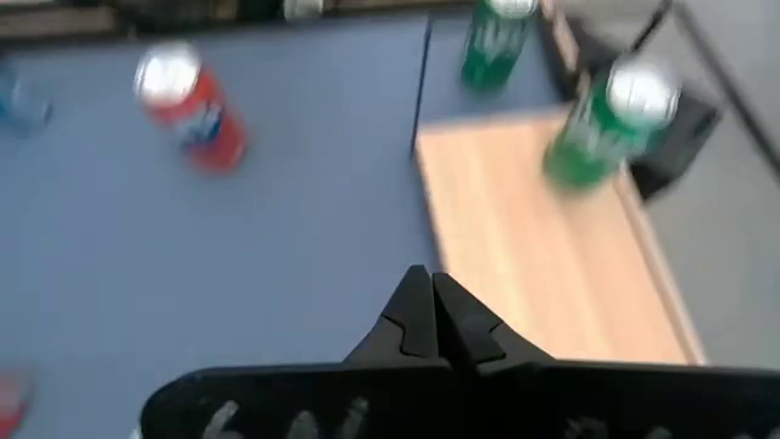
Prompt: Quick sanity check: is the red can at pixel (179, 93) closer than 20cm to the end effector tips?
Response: Nope.

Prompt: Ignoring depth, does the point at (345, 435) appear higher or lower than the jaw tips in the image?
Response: Lower.

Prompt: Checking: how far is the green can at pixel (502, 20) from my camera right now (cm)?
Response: 39.2cm.

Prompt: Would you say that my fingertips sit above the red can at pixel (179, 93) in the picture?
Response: Nope.

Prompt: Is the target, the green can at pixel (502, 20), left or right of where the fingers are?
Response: Right.

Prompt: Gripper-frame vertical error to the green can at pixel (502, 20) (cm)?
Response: Up: 10.5cm.

